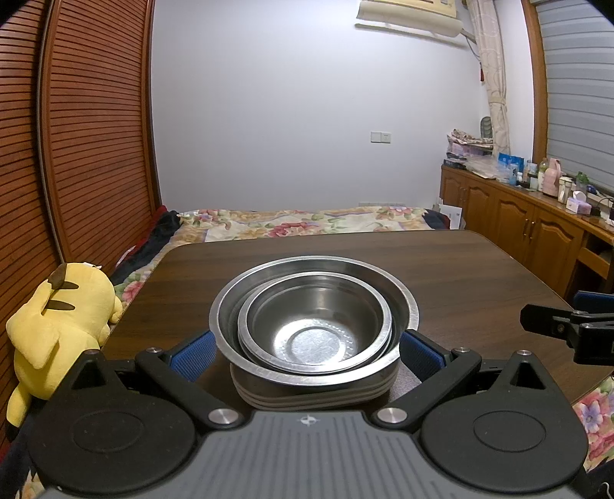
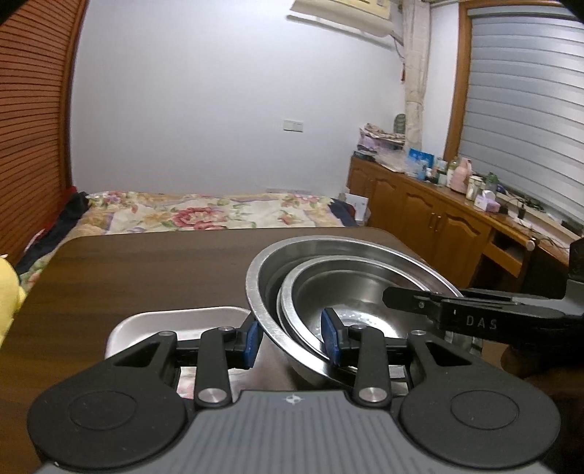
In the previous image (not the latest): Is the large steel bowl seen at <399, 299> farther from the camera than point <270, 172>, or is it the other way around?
I think point <270, 172>.
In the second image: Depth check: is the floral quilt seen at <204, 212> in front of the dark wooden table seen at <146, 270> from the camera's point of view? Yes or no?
no
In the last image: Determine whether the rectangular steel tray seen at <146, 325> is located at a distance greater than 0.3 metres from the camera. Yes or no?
no
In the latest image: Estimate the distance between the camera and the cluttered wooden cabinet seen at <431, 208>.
The cluttered wooden cabinet seen at <431, 208> sits about 1.53 metres away.
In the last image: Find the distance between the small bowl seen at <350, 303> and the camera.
About 0.22 metres from the camera.
